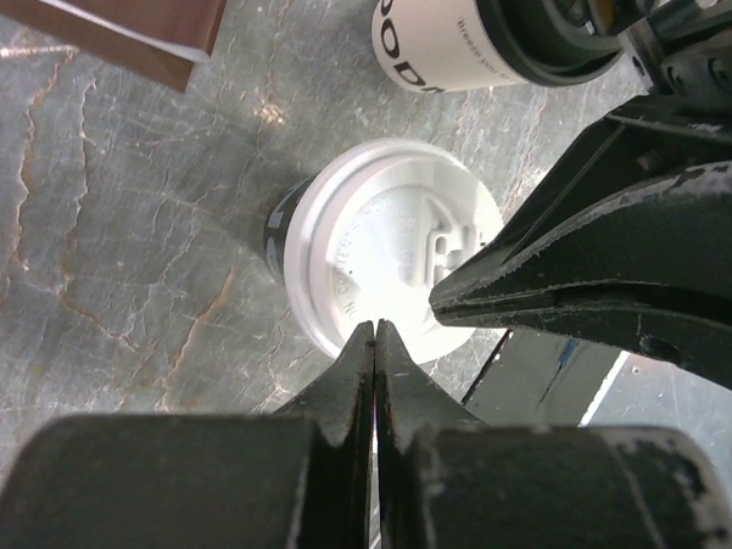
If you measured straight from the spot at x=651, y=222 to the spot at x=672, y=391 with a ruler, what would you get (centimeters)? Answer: It comes to 45.4 cm.
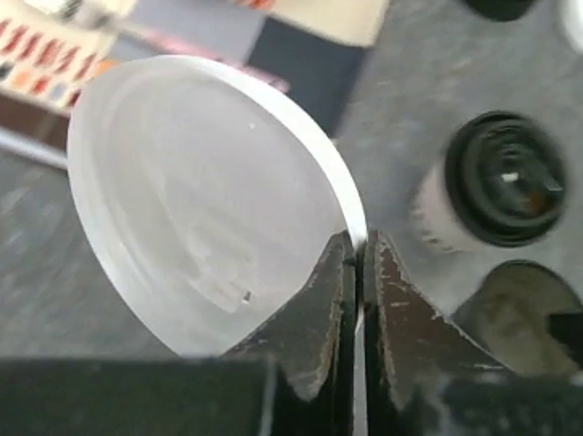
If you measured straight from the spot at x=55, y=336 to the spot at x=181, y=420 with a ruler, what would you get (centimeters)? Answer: It comes to 44.8 cm.
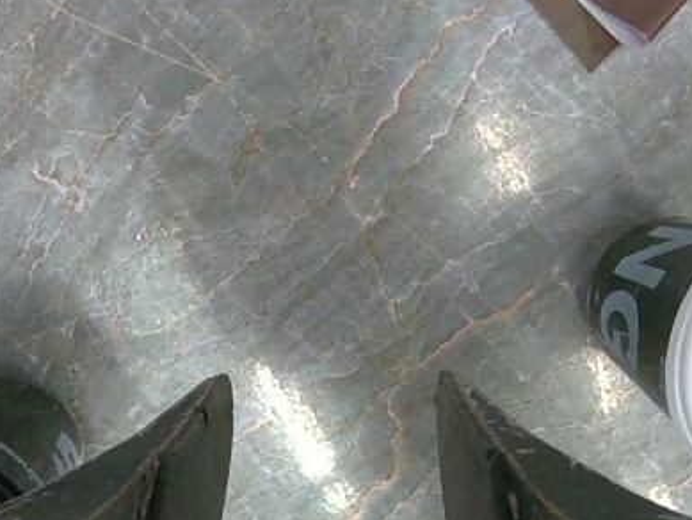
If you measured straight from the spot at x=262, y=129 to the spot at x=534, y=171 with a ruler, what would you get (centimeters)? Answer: It comes to 11.2 cm.
